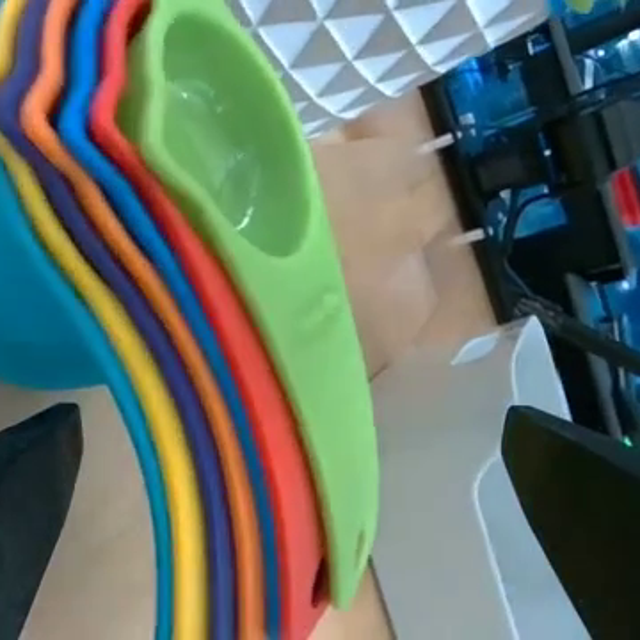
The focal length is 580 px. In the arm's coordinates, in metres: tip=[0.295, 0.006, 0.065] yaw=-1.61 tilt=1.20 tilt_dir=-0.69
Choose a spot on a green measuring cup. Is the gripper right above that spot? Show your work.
Green measuring cup: pixel (208, 121)
Going straight down, the gripper lands at: (289, 426)
Offset right in the image ≈ -0.027 m
Offset up in the image ≈ 0.057 m
Image right, in the arm's axes = (cos(yaw), sin(yaw)) = (cos(-1.61), sin(-1.61)) = (-0.039, -0.999)
Image up, in the arm's axes = (-sin(yaw), cos(yaw)) = (0.999, -0.039)
Move = offset right * image right + offset up * image up = -0.027 * (-0.039, -0.999) + 0.057 * (0.999, -0.039) = (0.058, 0.025) m
Goal = tip + move = (0.295, 0.006) + (0.058, 0.025) = (0.353, 0.031) m
Length of the move = sqrt(0.058^2 + 0.025^2) = 0.063 m
Lined up (within 0.02 m)? 0.063 >= 0.02, so no
